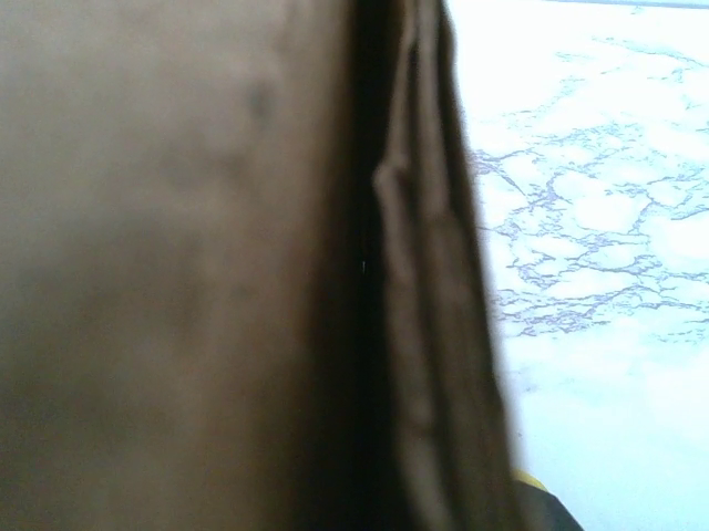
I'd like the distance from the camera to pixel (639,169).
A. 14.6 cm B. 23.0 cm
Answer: B. 23.0 cm
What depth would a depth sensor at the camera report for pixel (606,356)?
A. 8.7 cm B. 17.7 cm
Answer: B. 17.7 cm
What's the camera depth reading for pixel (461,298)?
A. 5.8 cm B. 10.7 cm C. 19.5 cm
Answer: C. 19.5 cm
